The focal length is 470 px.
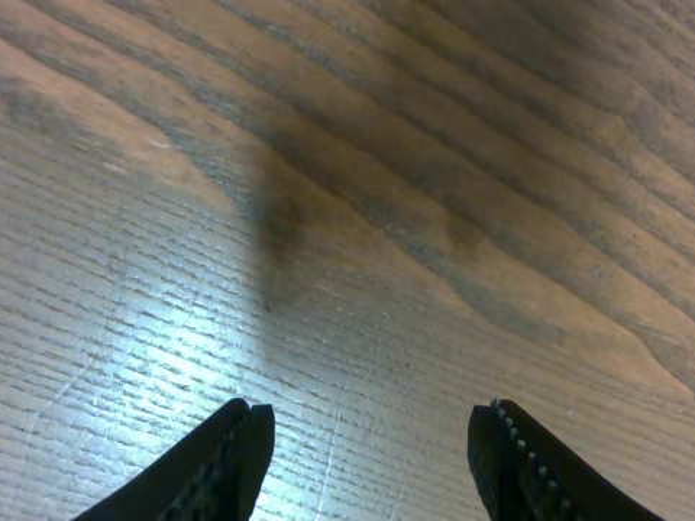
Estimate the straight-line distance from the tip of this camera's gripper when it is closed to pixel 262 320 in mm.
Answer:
51

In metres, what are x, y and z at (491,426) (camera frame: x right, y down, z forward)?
(0.026, 0.029, 0.082)

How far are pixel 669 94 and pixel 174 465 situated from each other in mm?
155

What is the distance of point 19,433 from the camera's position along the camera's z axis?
13.4cm

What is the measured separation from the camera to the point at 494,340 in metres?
0.14

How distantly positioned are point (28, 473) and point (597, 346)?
17.2cm

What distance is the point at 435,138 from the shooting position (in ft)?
0.42

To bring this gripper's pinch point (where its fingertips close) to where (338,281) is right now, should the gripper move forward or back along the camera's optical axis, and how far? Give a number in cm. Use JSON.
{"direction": "forward", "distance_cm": 3.8}

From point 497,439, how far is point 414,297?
0.06m

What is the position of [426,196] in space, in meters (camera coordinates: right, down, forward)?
(0.022, -0.018, 0.131)

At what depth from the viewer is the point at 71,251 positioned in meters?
0.13

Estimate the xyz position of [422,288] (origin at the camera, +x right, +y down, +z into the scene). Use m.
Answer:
(0.022, 0.008, 0.136)

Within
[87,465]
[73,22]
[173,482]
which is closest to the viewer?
[173,482]

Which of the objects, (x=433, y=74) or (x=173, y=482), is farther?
(x=433, y=74)

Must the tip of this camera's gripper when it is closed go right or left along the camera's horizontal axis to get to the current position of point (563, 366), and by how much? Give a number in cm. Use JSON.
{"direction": "right", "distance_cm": 6.4}

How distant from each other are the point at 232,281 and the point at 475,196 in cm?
7.2

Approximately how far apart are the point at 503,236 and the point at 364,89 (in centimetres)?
5.7

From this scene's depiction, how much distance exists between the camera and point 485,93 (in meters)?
0.13

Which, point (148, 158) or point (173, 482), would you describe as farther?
point (148, 158)

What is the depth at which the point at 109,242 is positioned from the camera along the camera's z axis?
4.99 inches

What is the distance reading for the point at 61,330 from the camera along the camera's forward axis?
5.11 inches

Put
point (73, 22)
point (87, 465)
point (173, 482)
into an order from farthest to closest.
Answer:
point (87, 465) → point (73, 22) → point (173, 482)

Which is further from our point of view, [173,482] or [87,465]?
[87,465]

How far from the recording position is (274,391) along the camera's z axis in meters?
0.14

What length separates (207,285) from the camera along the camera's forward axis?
5.15 inches

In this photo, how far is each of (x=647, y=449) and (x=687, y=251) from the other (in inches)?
2.69

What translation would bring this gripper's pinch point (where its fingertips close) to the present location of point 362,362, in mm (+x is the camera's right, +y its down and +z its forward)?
(0, -4, 43)
